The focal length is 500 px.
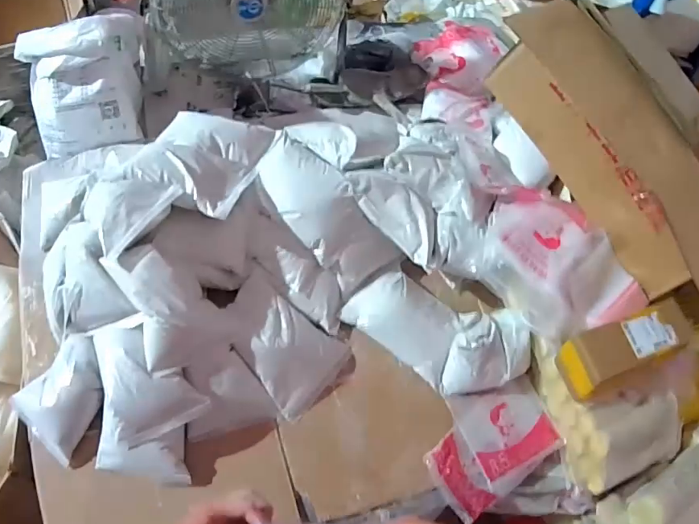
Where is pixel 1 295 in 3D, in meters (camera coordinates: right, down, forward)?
(-0.775, 0.063, 0.906)

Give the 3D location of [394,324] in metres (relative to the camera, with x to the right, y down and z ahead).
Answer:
(0.085, 0.116, 0.921)

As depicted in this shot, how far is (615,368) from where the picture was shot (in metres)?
0.770

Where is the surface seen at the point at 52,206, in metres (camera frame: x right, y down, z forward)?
(-0.617, -0.127, 0.901)

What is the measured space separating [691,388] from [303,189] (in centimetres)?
103.6

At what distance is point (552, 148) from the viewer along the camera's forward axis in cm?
98.3

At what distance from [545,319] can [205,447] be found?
0.644 meters

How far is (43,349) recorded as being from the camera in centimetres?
79.6

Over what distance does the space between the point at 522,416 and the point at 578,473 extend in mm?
173

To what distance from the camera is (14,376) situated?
888mm

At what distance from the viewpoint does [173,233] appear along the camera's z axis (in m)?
0.815

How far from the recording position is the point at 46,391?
2.364 ft

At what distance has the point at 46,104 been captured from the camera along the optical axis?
0.958 meters

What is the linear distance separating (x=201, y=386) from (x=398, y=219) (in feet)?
1.514

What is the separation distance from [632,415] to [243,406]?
719 millimetres

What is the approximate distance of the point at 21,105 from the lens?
1380 millimetres

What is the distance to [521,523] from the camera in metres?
1.211
